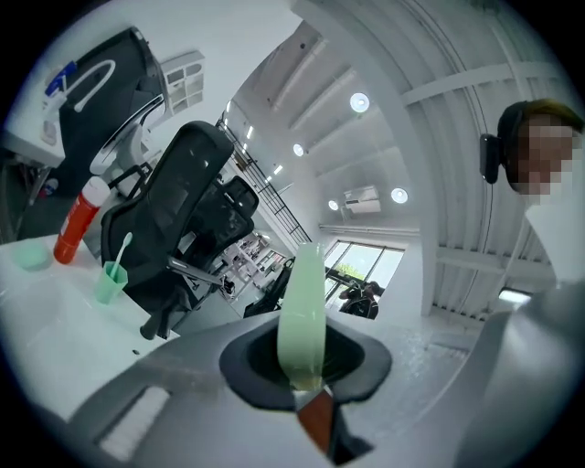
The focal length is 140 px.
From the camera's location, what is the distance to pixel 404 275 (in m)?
3.100

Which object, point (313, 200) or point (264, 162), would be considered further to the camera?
point (313, 200)

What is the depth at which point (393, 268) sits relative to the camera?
3709 mm

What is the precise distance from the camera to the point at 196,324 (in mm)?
938

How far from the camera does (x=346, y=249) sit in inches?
224.44

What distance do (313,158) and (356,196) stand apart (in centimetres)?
279.8

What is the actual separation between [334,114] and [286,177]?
3.330m

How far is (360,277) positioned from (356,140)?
4662 mm

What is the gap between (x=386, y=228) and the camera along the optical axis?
14.154 feet

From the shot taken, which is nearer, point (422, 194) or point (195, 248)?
point (195, 248)

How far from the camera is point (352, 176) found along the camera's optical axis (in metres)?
5.024

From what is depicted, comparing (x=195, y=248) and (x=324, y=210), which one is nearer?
(x=195, y=248)

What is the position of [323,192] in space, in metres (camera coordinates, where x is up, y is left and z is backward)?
(2.330, -1.340, -6.755)

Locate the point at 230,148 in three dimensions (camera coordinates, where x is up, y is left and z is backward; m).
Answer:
(0.207, 0.152, -0.267)

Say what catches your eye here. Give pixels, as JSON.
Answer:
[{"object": "soap dish", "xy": [304, 303]}]

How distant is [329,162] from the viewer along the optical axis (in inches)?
208.90

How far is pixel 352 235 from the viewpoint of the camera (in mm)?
5752

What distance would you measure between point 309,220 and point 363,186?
9.954 ft
